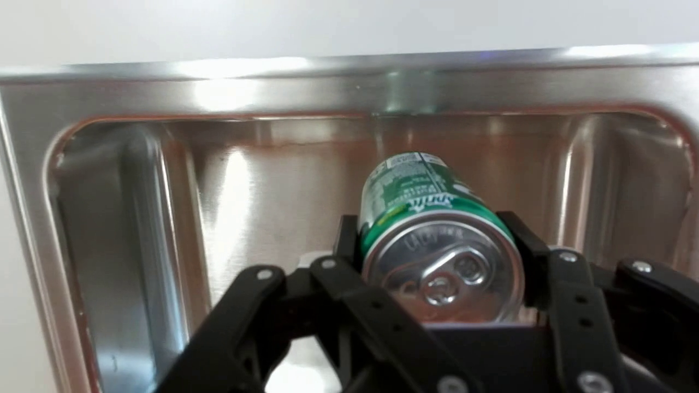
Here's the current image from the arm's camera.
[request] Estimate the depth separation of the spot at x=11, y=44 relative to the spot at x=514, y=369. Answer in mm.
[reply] 167
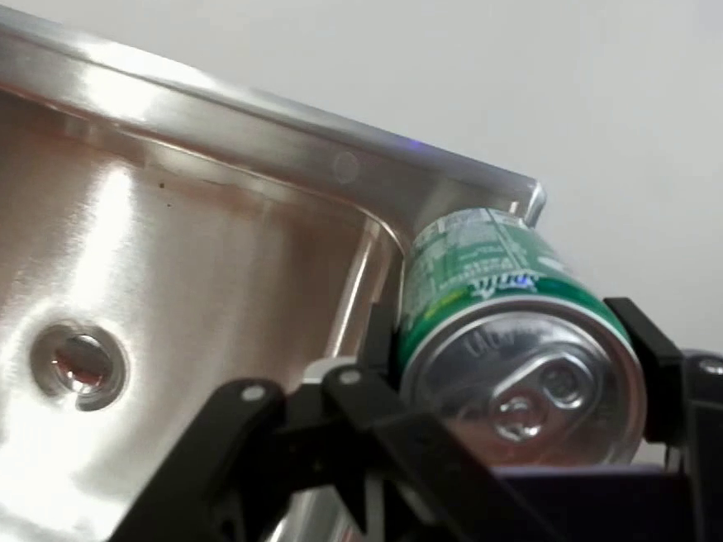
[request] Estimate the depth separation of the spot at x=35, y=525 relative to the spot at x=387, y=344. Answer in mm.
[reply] 185
